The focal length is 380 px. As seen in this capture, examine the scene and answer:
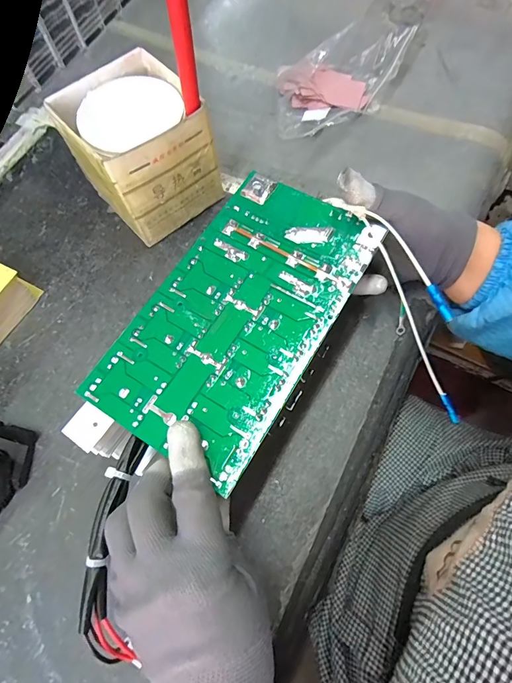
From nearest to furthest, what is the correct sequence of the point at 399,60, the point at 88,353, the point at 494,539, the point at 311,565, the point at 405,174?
the point at 494,539
the point at 311,565
the point at 88,353
the point at 405,174
the point at 399,60

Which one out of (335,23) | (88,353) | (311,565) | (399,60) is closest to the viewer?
(311,565)

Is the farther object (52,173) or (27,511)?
(52,173)

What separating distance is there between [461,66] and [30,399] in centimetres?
66.3

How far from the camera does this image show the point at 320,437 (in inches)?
12.43

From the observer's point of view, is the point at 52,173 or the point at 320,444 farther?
the point at 52,173

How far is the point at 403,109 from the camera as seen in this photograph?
0.47 m

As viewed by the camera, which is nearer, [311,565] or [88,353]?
[311,565]

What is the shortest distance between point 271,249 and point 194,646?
9.73 inches

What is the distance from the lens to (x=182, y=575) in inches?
7.44

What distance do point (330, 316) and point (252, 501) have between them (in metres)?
0.16

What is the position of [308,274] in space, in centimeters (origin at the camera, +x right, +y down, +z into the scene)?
(3.9, -4.9, 27.9)

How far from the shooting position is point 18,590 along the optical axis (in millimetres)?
285

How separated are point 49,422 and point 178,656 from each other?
0.23m

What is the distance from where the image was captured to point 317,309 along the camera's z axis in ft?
0.87

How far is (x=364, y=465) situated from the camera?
1.012 feet

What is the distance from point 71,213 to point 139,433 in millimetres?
316

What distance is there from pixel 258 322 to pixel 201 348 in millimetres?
44

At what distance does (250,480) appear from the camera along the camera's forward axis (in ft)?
1.01

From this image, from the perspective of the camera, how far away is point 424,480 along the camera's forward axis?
1.432ft

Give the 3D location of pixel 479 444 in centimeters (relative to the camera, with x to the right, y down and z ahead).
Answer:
(26.9, 12.4, 45.2)

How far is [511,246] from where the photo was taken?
313 millimetres

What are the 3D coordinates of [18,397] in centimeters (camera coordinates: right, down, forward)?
(-22.0, 5.2, 34.8)
